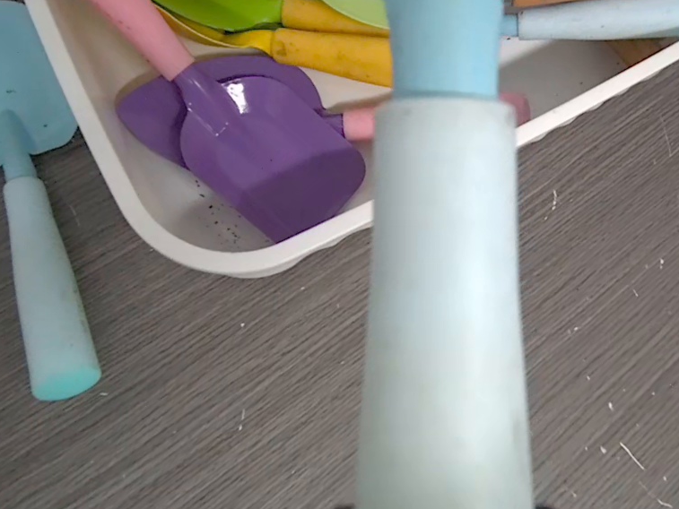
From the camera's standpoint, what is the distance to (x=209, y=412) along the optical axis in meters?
0.304

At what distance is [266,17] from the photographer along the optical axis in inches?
12.75

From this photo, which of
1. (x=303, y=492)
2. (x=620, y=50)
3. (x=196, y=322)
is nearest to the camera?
(x=303, y=492)

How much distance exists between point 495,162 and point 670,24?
31.1 cm

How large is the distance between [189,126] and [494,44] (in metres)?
0.247

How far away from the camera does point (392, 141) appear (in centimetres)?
7.4

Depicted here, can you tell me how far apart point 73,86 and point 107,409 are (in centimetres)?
13.7

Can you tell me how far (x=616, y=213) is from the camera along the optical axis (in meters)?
0.341

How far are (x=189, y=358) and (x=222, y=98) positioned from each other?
0.398 ft

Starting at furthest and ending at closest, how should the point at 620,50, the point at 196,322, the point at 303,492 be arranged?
the point at 620,50, the point at 196,322, the point at 303,492

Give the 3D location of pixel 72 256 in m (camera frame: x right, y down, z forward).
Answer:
(-0.128, -0.001, 0.323)

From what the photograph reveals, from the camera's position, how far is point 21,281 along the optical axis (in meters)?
0.296

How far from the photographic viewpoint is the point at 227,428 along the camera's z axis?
302 mm

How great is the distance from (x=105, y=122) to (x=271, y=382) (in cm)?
13.6

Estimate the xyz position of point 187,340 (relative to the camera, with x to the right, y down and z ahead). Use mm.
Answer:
(-71, 38, 313)

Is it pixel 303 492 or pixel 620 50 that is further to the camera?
pixel 620 50

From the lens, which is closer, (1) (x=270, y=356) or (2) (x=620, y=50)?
(1) (x=270, y=356)

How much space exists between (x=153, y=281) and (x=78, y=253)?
0.039 metres

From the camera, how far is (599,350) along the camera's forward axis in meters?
0.319

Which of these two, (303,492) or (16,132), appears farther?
(16,132)

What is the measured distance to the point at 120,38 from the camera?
325 millimetres

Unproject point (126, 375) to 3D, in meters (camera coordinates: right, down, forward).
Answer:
(-0.097, 0.052, 0.308)

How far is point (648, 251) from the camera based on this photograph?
336 mm
